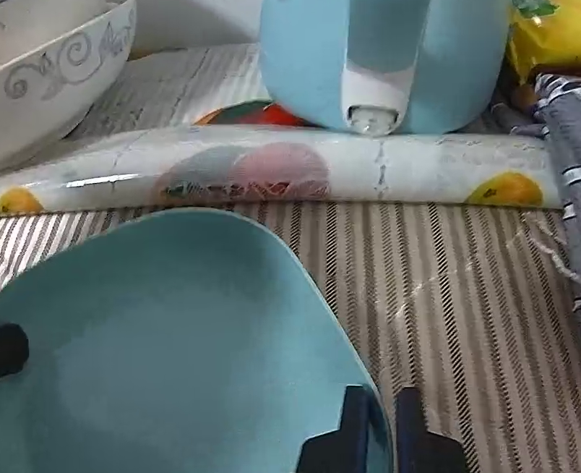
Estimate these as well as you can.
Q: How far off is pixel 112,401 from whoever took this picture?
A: Looks like 14.7 cm.
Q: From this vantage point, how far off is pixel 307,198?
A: That's 20.0 cm.
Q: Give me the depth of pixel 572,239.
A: Depth: 16.6 cm.
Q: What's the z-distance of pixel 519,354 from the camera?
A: 15.2 cm.
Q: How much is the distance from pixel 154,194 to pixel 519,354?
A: About 17.2 cm apart.
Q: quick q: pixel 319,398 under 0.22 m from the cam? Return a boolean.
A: true
